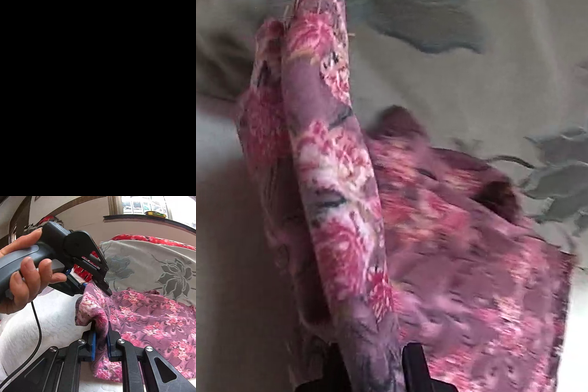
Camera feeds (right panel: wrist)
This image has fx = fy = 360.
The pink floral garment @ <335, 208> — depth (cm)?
8 cm
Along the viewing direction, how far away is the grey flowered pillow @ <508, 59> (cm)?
23 cm
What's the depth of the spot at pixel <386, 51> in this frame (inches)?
8 in
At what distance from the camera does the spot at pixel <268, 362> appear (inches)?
6 in
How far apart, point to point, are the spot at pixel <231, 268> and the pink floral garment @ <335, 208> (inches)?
4 in
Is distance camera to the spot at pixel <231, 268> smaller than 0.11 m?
No
